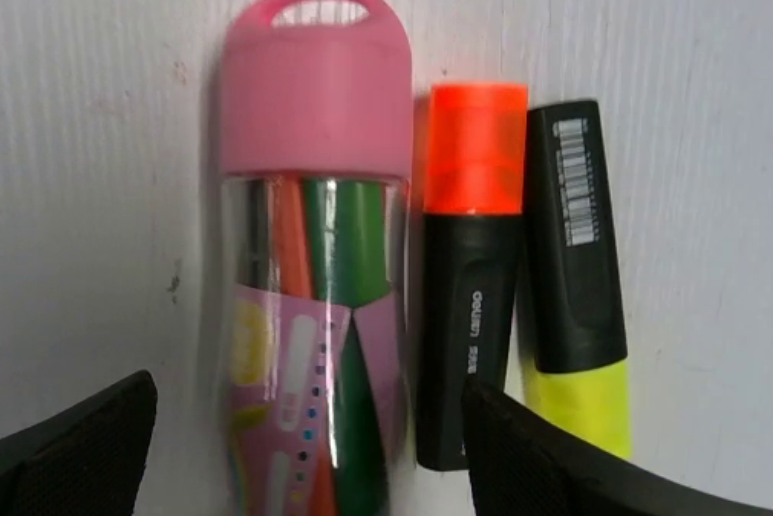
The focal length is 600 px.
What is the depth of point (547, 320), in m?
0.167
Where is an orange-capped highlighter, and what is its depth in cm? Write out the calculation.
Pixel: (475, 153)
Endpoints: (424, 275), (514, 278)
Apparent size = sqrt((514 - 424)^2 + (278 - 275)^2) = 90 px
Real size ≈ 2.4 cm
Distance = focal length * real size / apparent size = 600 * 2.4 / 90 = 16.0 cm
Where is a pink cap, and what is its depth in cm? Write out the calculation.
Pixel: (316, 95)
Endpoints: (221, 80), (410, 80)
Apparent size = 410 - 221 = 189 px
Real size ≈ 4.1 cm
Distance = focal length * real size / apparent size = 600 * 4.1 / 189 = 13.0 cm
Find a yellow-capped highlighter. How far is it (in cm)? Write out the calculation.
Pixel: (577, 388)
Endpoints: (530, 282), (618, 278)
Apparent size = sqrt((618 - 530)^2 + (282 - 278)^2) = 88 px
Real size ≈ 2.4 cm
Distance = focal length * real size / apparent size = 600 * 2.4 / 88 = 16.4 cm
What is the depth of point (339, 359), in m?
0.125
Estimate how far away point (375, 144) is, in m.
0.119
